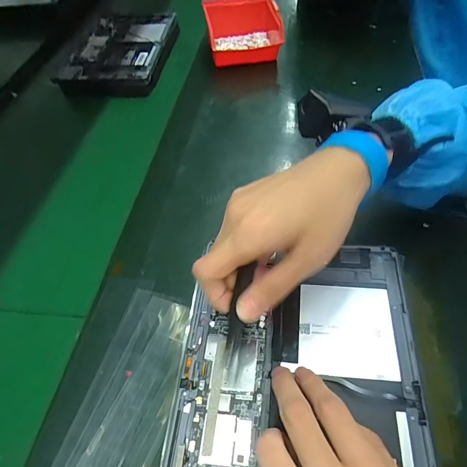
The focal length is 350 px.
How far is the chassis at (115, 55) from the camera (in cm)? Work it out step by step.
Opposite edges: (53, 81), (175, 15)
True span ≈ 27.0 cm
Span in pixels = √((175 - 53)² + (81 - 15)²) = 139 px
Distance from the camera = focal length × true span / span in pixels = 350 × 27.0 / 139 = 68.0 cm
